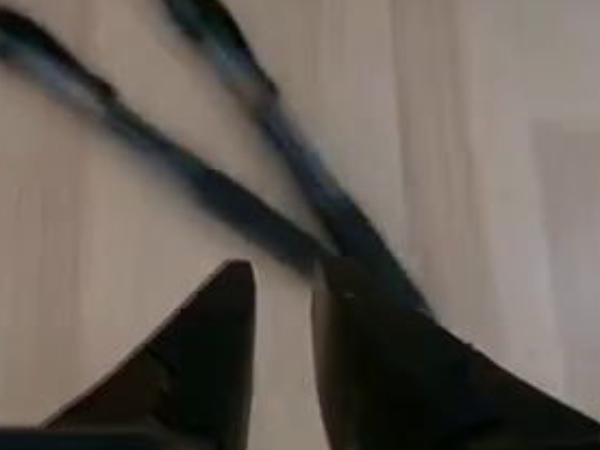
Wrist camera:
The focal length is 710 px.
Query: Which one is less deep in the scene, the spot at pixel (85, 59) or the spot at pixel (222, 388)? Tell me briefly.
Result: The nearer one is the spot at pixel (222, 388).
Query: Camera-wise, the spot at pixel (35, 179) or the spot at pixel (420, 68), which is closer? Tell me briefly.
Result: Looks like the spot at pixel (35, 179).
Query: Checking: how far is the spot at pixel (72, 96) from my camera right now? Use millimeters. Tell me briefly.
Result: Around 183 millimetres.
Query: If you measured straight from the spot at pixel (357, 183) to the spot at pixel (72, 96) with a ruler, what would you get? Use millimeters. Tell me briefly.
Result: They're about 83 millimetres apart.
Query: Between the spot at pixel (420, 68) and the spot at pixel (429, 111), how far is it? Use millimeters. Tell me briefly.
Result: Just about 14 millimetres.
Query: Tell me the distance from the viewpoint to the spot at pixel (429, 111). Use millimeters. Tell me briefly.
Result: It's about 215 millimetres away.
